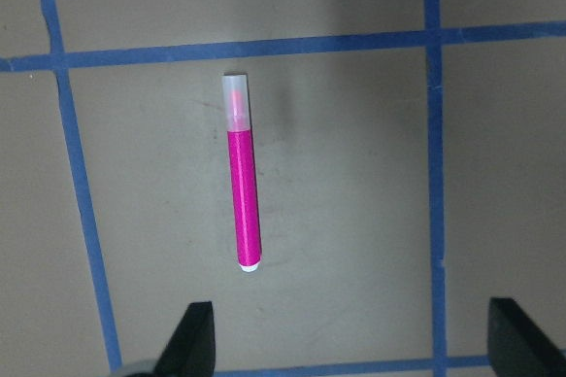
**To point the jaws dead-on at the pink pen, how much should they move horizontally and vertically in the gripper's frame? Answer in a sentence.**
Depth aside, aligning with the pink pen needs a move of 5.9 cm left and 2.5 cm up.

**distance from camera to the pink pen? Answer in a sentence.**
From the look of it, the pink pen is 29.7 cm from the camera.

